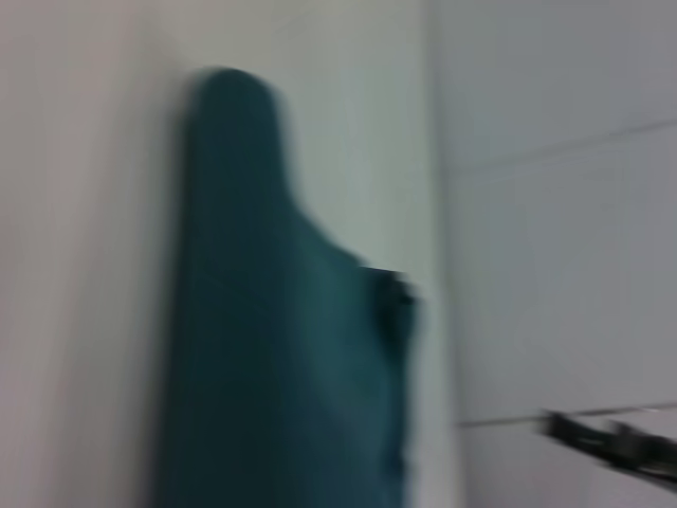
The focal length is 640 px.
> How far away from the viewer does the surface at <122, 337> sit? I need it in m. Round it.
0.22 meters
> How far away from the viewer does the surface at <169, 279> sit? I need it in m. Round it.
0.25 meters
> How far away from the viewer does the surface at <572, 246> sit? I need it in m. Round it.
0.89 meters
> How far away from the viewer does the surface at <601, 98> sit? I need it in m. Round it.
0.94 meters
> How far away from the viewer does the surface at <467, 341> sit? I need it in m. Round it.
0.90 meters
